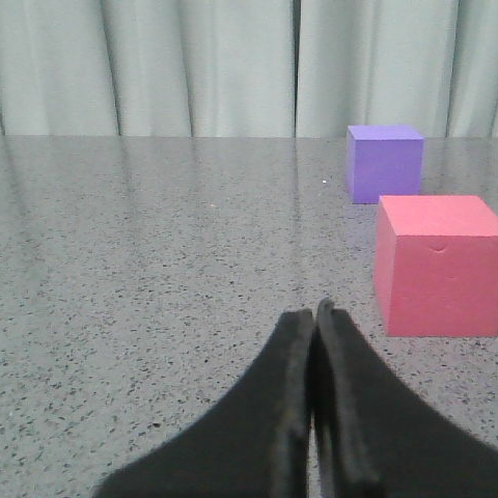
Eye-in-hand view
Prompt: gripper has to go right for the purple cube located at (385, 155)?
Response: yes

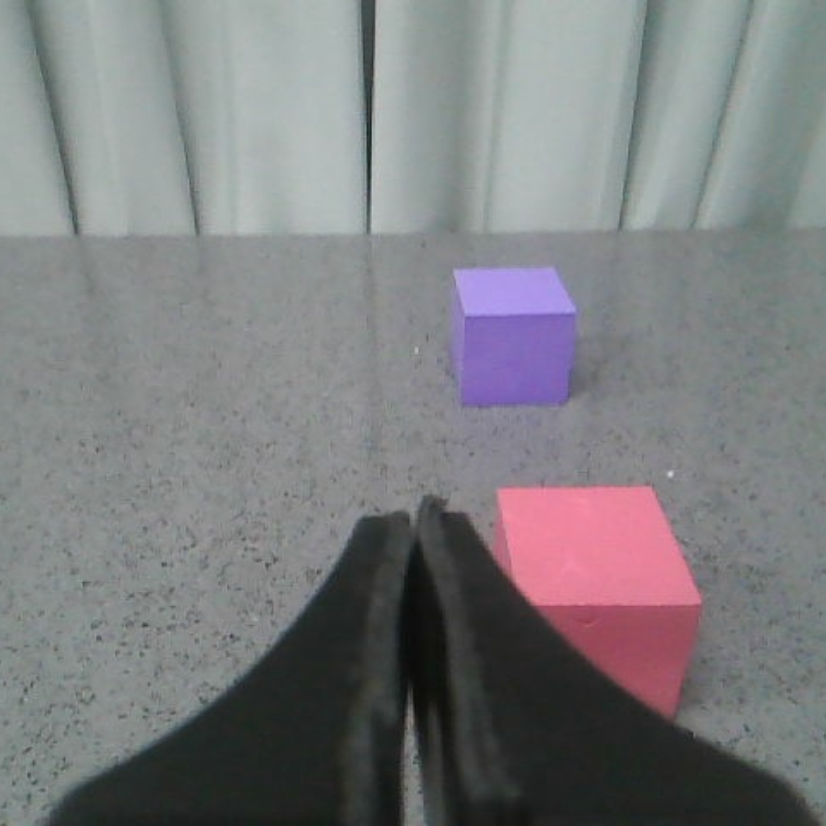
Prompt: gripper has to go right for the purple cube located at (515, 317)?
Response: yes

